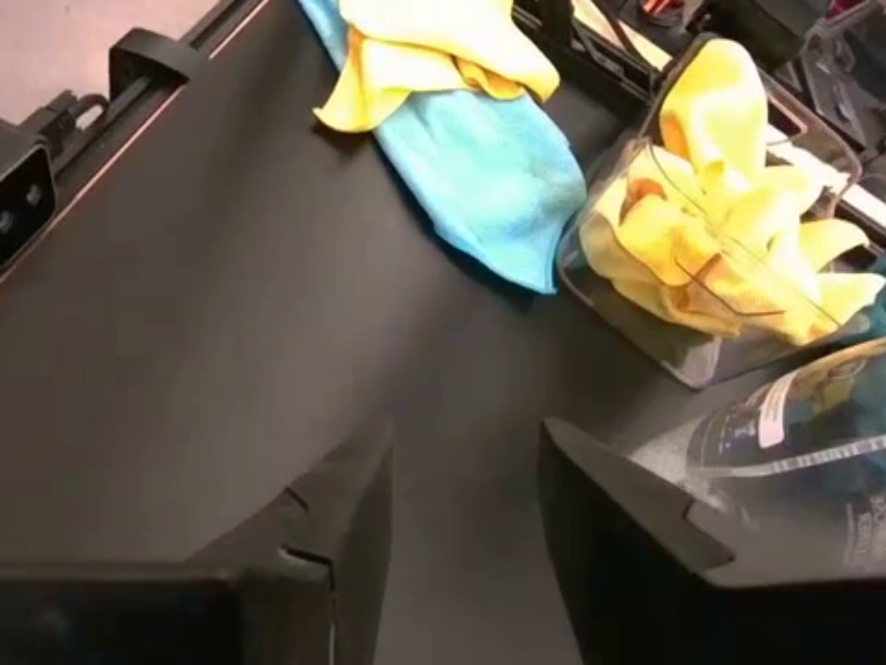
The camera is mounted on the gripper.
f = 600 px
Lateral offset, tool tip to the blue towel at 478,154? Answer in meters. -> right 0.033 m
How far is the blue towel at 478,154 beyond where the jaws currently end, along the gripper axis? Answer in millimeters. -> 343 mm
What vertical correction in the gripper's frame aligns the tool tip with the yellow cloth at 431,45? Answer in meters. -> up 0.099 m
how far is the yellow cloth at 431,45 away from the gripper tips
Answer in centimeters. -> 38.2 cm
